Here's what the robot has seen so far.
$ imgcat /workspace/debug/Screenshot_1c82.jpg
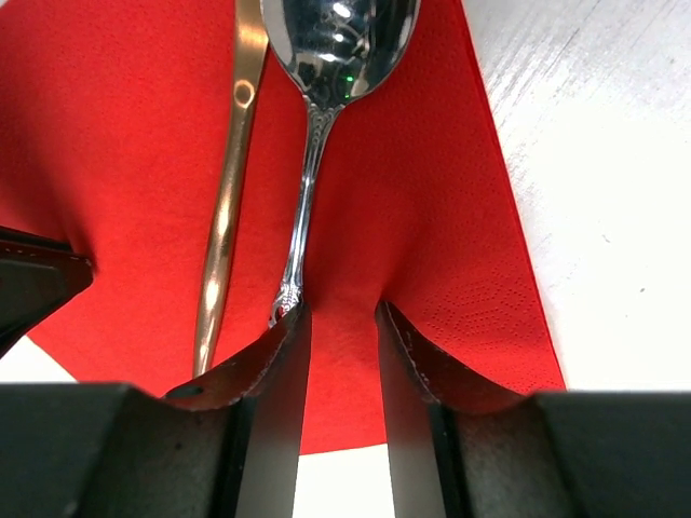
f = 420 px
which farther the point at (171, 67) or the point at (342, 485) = the point at (342, 485)
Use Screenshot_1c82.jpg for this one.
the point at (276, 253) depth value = 146 mm
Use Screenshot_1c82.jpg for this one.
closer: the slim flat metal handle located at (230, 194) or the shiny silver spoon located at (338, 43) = the shiny silver spoon
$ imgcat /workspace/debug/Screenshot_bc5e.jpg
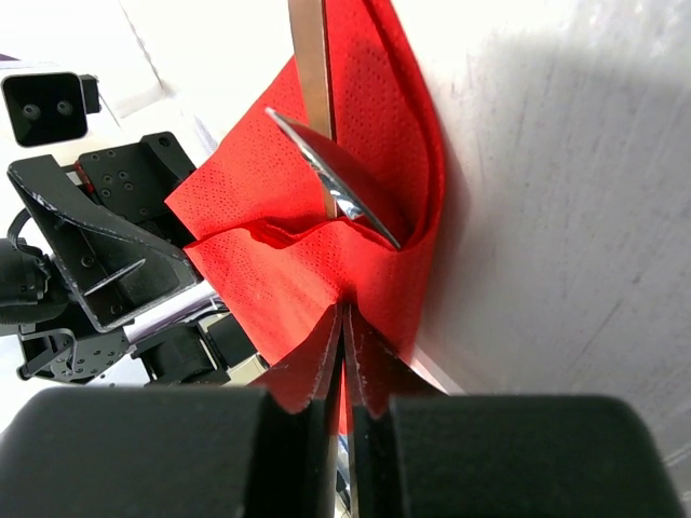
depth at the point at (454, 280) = 92 mm
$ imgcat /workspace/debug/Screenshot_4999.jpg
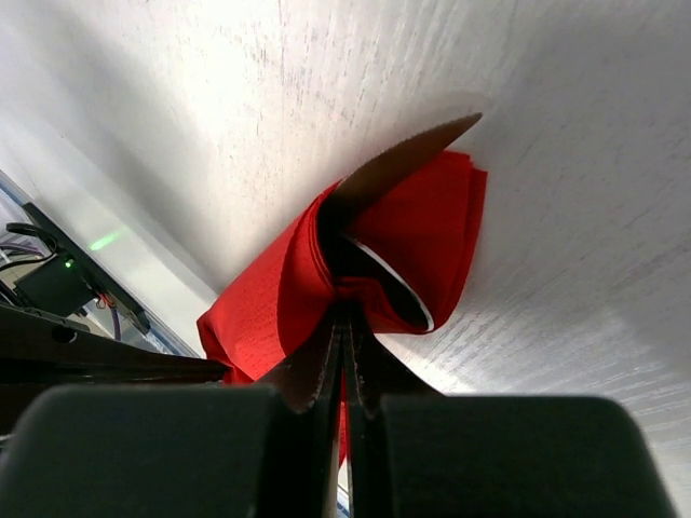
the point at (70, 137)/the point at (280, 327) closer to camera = the point at (280, 327)
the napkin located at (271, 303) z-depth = 141 mm
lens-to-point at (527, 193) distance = 82 mm
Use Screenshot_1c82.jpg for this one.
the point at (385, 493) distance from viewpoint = 222 mm
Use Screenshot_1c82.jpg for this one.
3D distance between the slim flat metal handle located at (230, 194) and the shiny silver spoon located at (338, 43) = 58 mm
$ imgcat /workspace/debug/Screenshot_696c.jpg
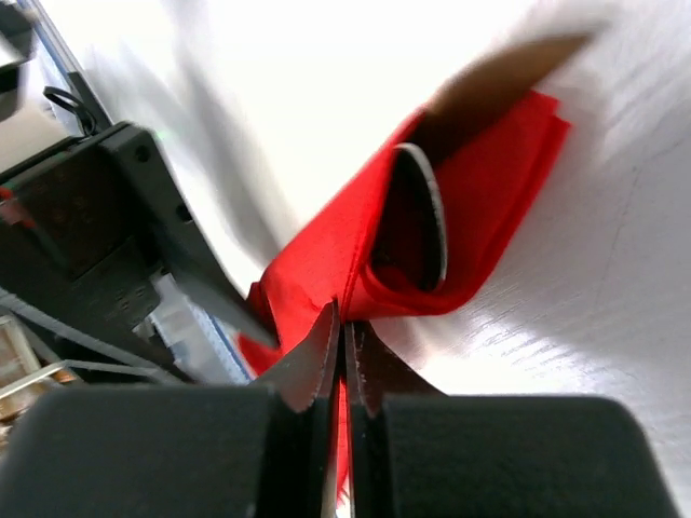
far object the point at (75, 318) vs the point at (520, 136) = the point at (75, 318)
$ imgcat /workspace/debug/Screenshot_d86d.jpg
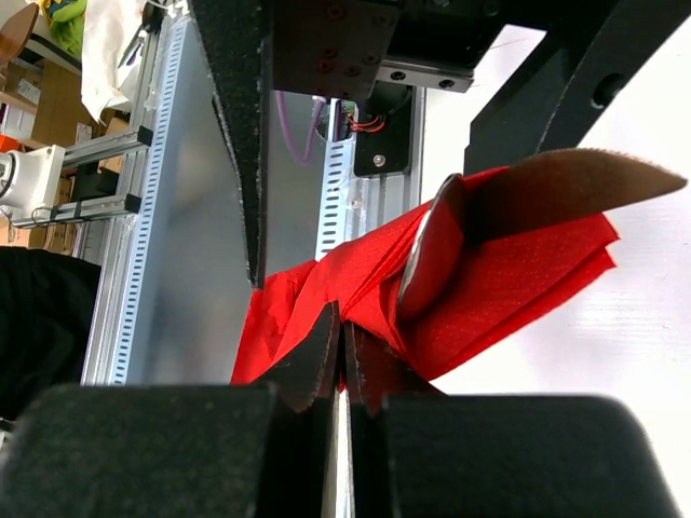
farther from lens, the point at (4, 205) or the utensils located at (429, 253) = the point at (4, 205)
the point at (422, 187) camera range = 463 mm
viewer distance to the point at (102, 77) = 987 mm
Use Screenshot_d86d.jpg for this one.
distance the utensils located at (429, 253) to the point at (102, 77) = 1156 mm
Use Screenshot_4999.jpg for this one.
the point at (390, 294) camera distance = 123 mm
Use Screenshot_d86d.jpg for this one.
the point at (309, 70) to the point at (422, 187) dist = 325 mm
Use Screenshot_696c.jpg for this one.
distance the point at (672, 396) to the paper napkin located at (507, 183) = 62 mm
